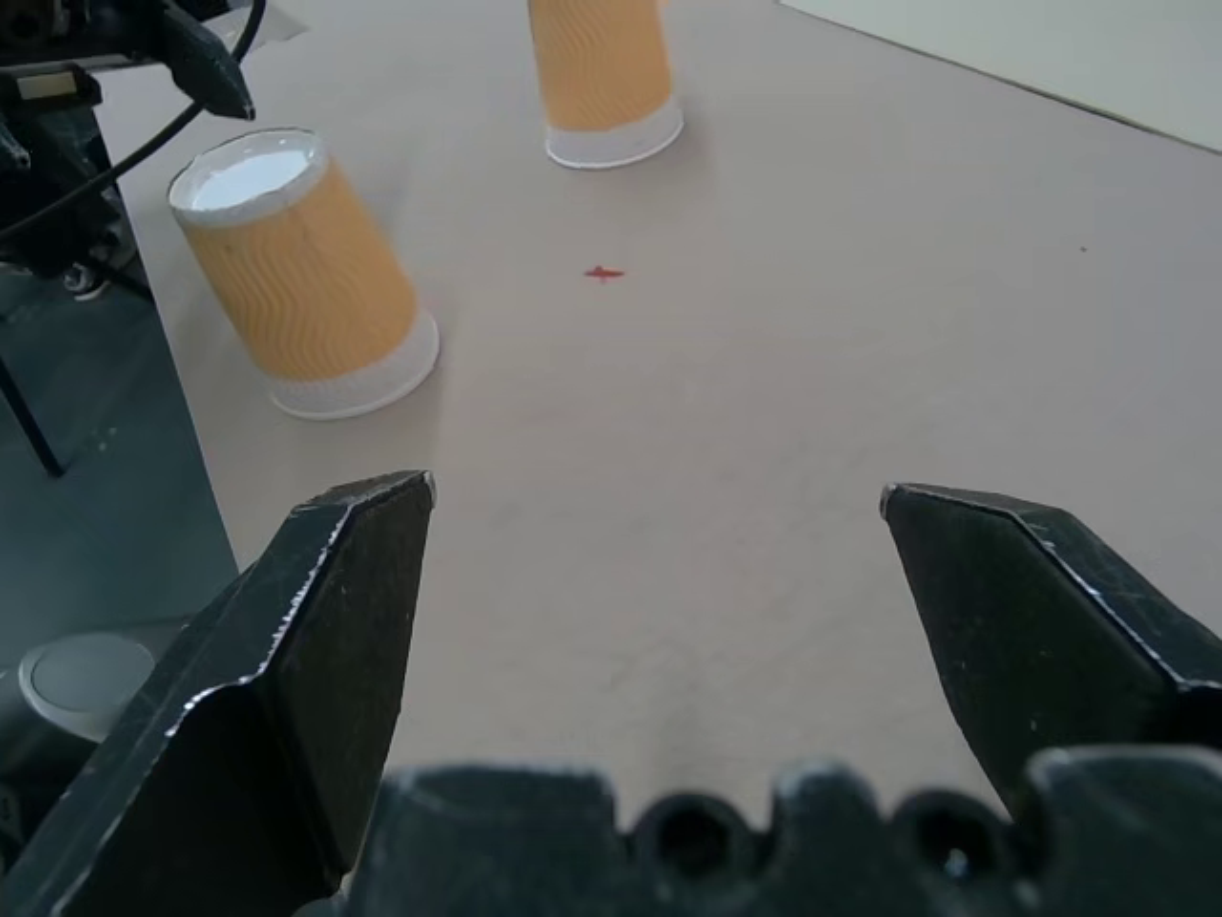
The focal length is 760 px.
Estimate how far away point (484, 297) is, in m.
0.317
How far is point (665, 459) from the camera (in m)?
0.243
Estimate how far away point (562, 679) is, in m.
0.199
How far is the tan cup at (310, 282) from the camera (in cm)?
25.4
